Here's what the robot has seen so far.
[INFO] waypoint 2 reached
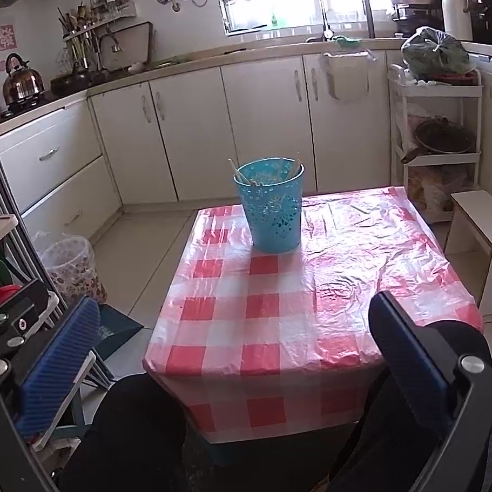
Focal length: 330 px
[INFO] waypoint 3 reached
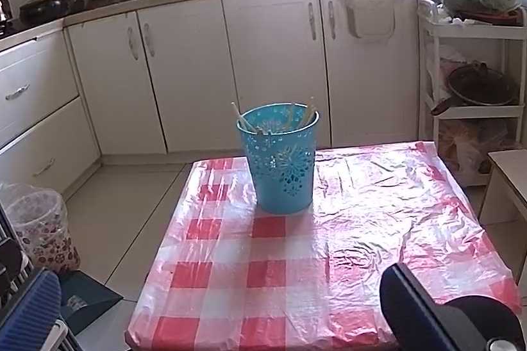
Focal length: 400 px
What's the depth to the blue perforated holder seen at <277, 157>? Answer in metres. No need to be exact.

0.61 meters

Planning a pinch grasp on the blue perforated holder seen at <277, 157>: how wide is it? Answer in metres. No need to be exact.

0.11 meters

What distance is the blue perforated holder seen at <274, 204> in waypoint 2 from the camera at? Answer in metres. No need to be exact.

0.60 meters

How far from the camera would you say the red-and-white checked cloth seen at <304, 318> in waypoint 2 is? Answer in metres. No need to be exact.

0.49 meters

